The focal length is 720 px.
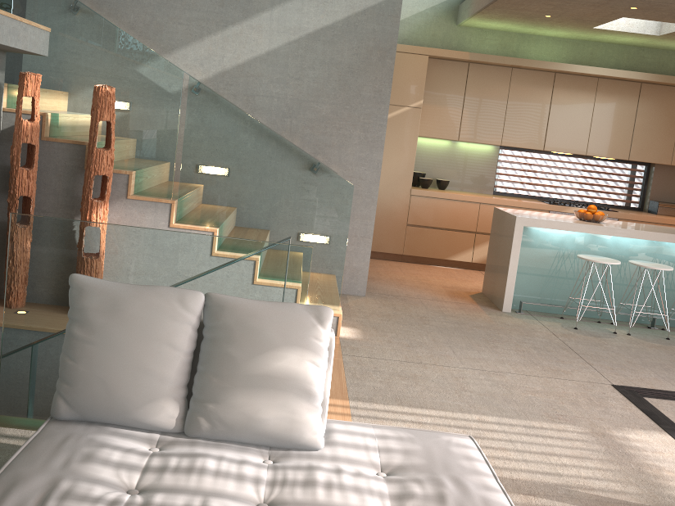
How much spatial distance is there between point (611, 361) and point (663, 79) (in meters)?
4.45

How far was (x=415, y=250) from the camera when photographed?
879 cm

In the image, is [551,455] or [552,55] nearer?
[551,455]

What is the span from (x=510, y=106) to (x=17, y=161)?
19.4ft

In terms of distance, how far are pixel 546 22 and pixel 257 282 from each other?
6195 millimetres

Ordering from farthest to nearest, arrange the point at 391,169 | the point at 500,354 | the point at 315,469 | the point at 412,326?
the point at 391,169 → the point at 412,326 → the point at 500,354 → the point at 315,469

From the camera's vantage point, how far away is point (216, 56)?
6.34m

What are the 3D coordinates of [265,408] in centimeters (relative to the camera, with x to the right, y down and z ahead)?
(-24, 53, 249)

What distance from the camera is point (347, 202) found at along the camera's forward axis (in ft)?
17.3

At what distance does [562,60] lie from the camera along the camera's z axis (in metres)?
9.08

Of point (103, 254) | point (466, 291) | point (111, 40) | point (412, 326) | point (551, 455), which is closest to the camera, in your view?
point (103, 254)

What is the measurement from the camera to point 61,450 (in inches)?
89.5

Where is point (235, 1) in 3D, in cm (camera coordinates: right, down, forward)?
(-90, -223, 626)

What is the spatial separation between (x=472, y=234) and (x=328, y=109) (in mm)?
3078

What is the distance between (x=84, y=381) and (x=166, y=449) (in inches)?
14.3

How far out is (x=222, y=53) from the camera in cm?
634

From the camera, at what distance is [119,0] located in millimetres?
6217

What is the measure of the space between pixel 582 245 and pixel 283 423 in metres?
5.14

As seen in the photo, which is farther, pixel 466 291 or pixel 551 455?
pixel 466 291

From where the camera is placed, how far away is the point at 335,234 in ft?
17.4

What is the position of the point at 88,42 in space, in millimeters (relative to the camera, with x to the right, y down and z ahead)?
(-1769, -1493, 5007)

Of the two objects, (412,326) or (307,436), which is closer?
(307,436)

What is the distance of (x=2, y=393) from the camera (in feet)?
10.6
